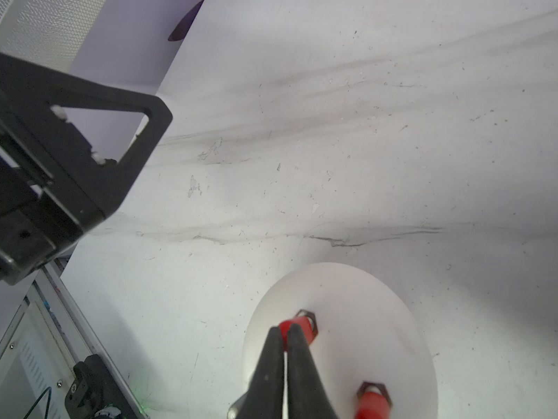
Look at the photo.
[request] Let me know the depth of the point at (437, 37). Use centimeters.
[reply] approximately 23.5 cm
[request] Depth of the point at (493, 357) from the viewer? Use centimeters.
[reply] approximately 17.2 cm
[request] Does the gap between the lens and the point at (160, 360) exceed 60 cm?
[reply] no
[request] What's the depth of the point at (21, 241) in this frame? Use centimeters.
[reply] approximately 9.1 cm
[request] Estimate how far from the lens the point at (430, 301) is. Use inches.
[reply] approximately 7.6 in
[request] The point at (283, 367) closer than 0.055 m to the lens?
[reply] no
